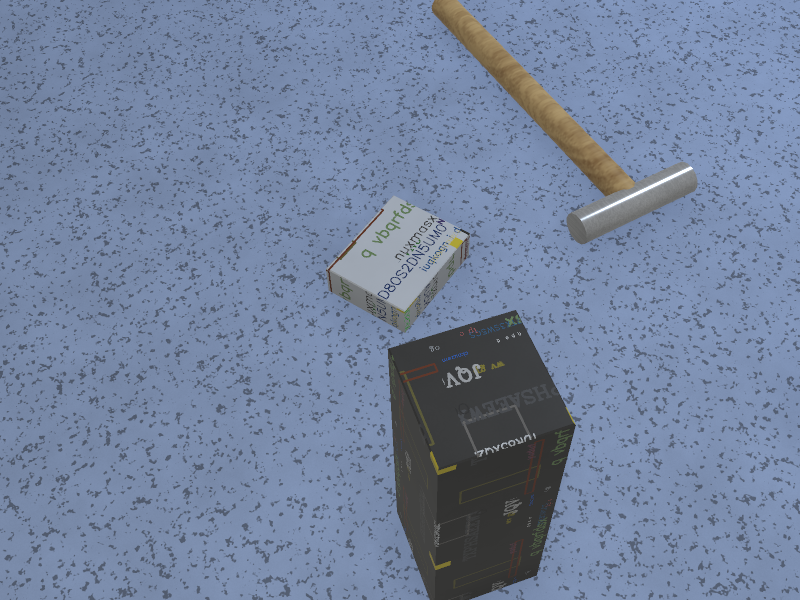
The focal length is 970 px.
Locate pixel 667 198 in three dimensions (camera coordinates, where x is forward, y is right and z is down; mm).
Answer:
(775, 215, -82)

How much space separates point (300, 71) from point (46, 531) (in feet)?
1.55

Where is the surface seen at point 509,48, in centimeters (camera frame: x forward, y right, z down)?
(91.3, 10.4, -23.8)

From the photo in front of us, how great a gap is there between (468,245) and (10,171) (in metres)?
0.40

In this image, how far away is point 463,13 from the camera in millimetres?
905

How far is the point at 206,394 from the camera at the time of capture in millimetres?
696

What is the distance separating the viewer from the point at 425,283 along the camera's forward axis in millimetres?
715

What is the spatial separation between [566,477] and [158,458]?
28.0cm

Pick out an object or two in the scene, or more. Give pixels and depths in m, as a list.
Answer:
- box (476, 454): 0.444 m

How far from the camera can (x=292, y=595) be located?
0.61 m

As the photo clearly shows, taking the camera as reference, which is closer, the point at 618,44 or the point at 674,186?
the point at 674,186

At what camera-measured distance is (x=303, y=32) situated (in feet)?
3.06

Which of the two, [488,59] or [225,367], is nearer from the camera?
[225,367]

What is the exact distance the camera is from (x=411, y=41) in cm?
92.2

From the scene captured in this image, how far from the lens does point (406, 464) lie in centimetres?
53.2

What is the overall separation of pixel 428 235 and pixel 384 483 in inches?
7.80

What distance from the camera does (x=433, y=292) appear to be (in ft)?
2.41

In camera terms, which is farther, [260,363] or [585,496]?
[260,363]
